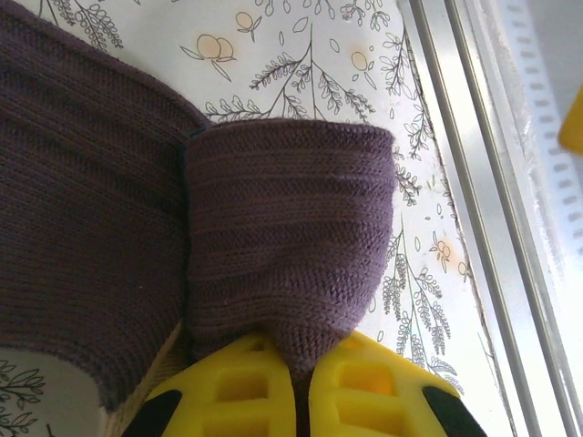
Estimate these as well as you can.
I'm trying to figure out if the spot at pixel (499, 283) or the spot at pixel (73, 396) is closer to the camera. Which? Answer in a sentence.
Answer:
The nearer one is the spot at pixel (73, 396).
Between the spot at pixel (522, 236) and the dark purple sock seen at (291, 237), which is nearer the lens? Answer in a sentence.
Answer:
I'd say the dark purple sock seen at (291, 237).
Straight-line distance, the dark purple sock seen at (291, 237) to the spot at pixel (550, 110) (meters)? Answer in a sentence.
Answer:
They're about 0.245 m apart.
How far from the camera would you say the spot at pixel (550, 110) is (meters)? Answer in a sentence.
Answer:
It's 0.234 m away.
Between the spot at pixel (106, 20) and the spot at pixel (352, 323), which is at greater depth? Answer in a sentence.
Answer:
The spot at pixel (106, 20) is more distant.
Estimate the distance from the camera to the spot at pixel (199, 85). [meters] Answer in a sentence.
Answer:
Its depth is about 0.122 m.
